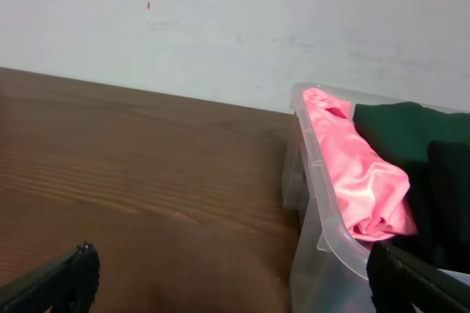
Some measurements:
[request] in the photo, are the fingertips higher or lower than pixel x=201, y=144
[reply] Lower.
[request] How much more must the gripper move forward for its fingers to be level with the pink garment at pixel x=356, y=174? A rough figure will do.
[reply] About 14 cm.
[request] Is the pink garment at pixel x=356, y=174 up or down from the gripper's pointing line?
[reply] Down.
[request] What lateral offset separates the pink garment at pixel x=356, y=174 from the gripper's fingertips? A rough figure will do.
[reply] Right: 11 cm.
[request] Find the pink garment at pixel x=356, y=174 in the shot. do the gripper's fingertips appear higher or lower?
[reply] Lower.
